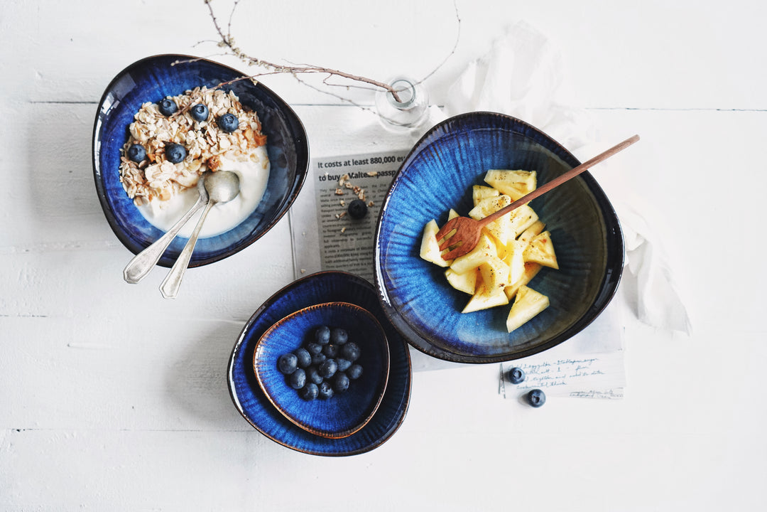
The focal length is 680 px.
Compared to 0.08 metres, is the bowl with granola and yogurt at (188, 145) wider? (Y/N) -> Y.
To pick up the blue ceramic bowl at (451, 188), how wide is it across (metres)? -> 0.209 metres.
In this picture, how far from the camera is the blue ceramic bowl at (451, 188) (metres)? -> 0.598 metres.
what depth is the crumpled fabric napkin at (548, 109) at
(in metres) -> 0.627 metres.
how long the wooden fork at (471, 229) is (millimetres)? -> 190 millimetres.
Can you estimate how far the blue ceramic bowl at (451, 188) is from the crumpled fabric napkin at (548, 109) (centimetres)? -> 12.2 centimetres.
